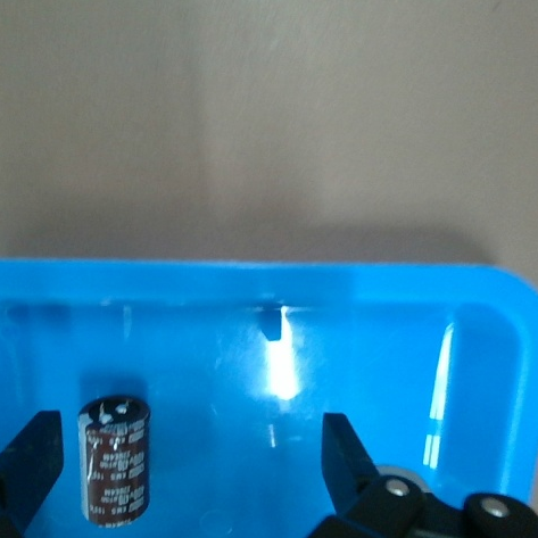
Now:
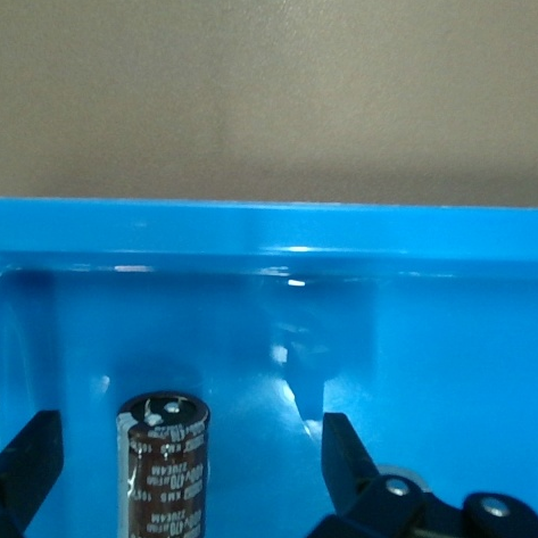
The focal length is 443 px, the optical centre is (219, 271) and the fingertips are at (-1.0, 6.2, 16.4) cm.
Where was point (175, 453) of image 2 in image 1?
[121, 444]
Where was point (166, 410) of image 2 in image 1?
[117, 410]
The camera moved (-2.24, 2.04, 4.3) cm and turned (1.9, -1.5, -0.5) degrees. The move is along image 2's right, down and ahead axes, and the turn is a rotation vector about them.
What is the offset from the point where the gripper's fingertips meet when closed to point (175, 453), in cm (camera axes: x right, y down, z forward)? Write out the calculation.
Match in image 1: (121, 444)
Lens distortion: small
Corrected for the turn = (121, 444) rotated by (-1.9, 1.5, 0.5) degrees = (130, 459)
Shift in x = 130 - 175 = -45 px
Pixels from centre = 130 - 219 = -89 px
Depth = (focal length · move right - pixels from centre · move ahead) / shift = (443 · (-2.24) - (-89) · 4.3) / (-45) = (-992.32 - (-382.7)) / (-45) = -609.62 / (-45) = 13.5 cm
Right of the camera = (x - centre x) · depth / focal length = (175 - 219) · 13.5 / 443 = -1.3 cm
Down from the camera = (y - centre y) · depth / focal length = (453 - 271) · 13.5 / 443 = 5.5 cm
From the fingertips = (right, down, depth) - fingertips = (-1.3, 5.5, 13.5) - (-1.0, 6.2, 16.4) = (-0.3, -0.7, -2.9) cm
Would the fingertips close on that exact spot? maybe
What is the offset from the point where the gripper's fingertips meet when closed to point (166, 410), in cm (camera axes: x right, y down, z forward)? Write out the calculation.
Match in image 1: (117, 410)
Lens distortion: small
Corrected for the turn = (117, 410) rotated by (-1.9, 1.5, 0.5) degrees = (127, 425)
Shift in x = 127 - 166 = -39 px
Pixels from centre = 127 - 219 = -92 px
Depth = (focal length · move right - pixels from centre · move ahead) / shift = (443 · (-2.24) - (-92) · 4.3) / (-39) = (-992.32 - (-395.6)) / (-39) = -596.72 / (-39) = 15.3 cm
Right of the camera = (x - centre x) · depth / focal length = (166 - 219) · 15.3 / 443 = -1.8 cm
Down from the camera = (y - centre y) · depth / focal length = (410 - 271) · 15.3 / 443 = 4.8 cm
From the fingertips = (right, down, depth) - fingertips = (-1.8, 4.8, 15.3) - (-1.0, 6.2, 16.4) = (-0.8, -1.4, -1.1) cm
Would the fingertips close on that exact spot? maybe
